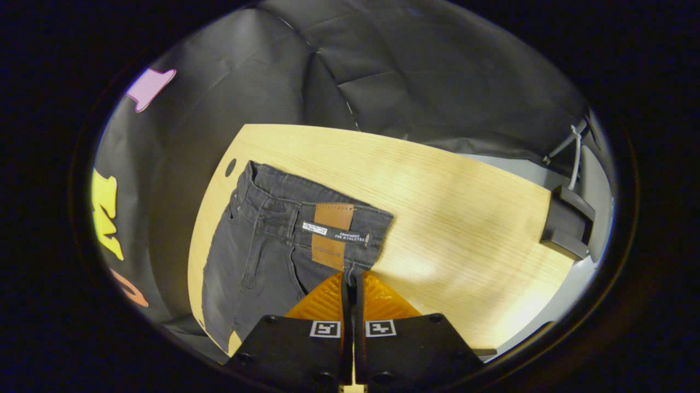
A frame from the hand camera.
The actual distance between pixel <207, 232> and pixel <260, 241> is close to 29.1 centimeters.
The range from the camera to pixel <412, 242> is 12.8 centimeters.
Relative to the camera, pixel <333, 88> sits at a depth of 57.0 centimeters.
